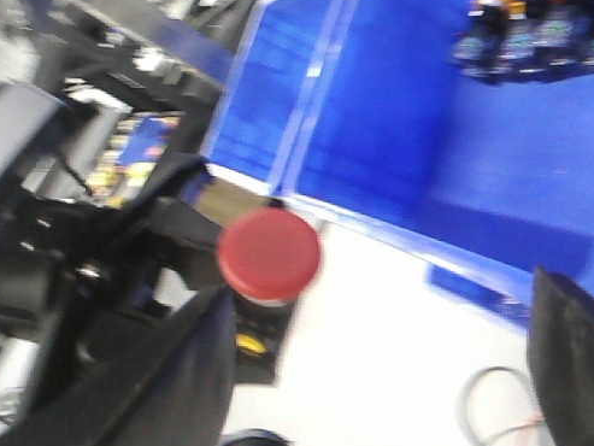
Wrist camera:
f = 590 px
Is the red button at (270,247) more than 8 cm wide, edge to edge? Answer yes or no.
No.
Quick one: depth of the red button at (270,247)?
22.0 cm.
